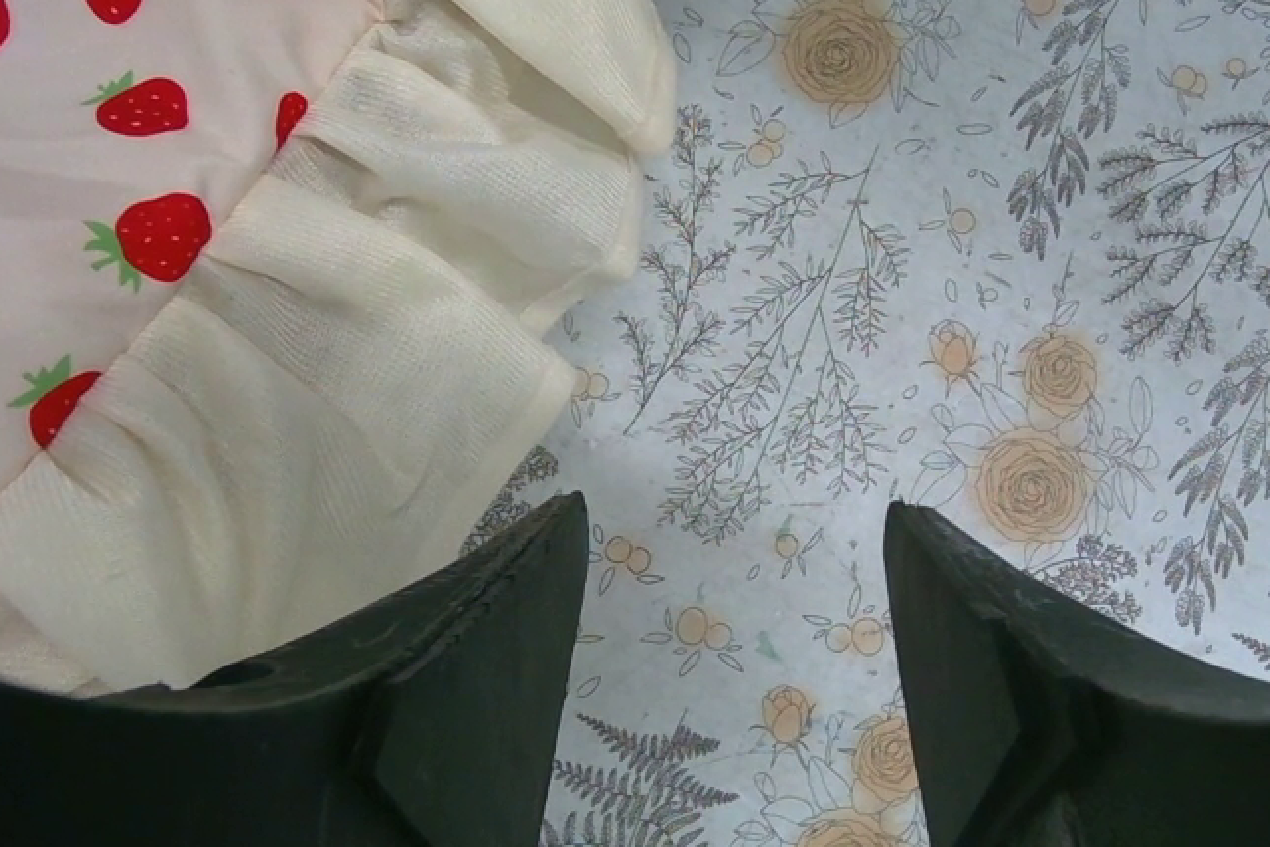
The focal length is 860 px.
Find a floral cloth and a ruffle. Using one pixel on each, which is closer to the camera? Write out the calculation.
Floral cloth: pixel (1062, 189), depth ≈ 30.9 cm
Ruffle: pixel (284, 453), depth ≈ 16.2 cm
Compare the depths: 16.2 < 30.9
Closer to the camera: ruffle
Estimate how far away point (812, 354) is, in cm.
30.4
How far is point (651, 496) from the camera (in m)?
0.301
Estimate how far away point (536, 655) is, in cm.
11.7
